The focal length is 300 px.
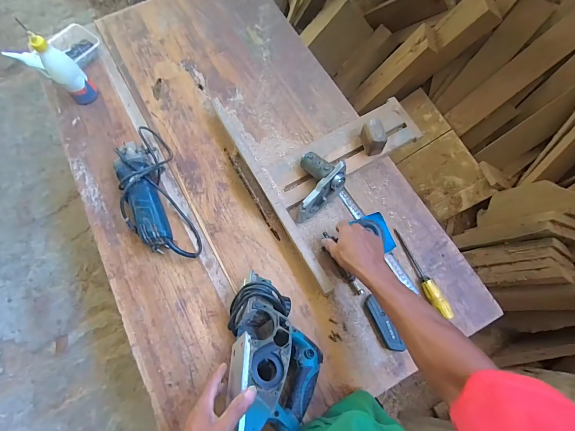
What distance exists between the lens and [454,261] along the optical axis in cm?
63.9

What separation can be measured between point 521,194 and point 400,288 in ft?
3.22

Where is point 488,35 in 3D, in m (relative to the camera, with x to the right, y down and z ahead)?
(0.795, -0.712, 1.163)

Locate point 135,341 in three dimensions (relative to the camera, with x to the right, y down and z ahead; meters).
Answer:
(-0.305, 0.252, 0.618)

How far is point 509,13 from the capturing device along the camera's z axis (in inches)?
43.66

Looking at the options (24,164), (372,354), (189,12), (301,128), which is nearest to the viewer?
(372,354)

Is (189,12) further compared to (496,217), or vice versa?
(496,217)

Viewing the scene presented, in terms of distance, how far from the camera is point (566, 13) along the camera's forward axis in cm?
106.5

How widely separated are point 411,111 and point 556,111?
513 mm

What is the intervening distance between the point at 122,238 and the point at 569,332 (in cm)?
138.9

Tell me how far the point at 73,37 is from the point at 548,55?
5.276 ft

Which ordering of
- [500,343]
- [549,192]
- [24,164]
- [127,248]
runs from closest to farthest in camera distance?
1. [127,248]
2. [549,192]
3. [500,343]
4. [24,164]

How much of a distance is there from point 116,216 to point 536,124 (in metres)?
1.45

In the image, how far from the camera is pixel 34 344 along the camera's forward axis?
4.334 feet

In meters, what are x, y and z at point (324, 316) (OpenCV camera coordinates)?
(0.077, 0.207, 0.619)

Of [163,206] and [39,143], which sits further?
[39,143]

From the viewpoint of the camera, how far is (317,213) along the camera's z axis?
695 mm

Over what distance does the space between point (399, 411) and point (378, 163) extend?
100.7 cm

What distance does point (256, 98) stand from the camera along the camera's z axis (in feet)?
2.63

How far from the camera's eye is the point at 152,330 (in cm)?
62.4

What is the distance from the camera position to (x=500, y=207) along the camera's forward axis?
111.3 centimetres

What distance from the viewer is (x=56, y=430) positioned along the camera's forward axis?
3.982 ft

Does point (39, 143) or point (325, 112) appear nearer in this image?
point (325, 112)
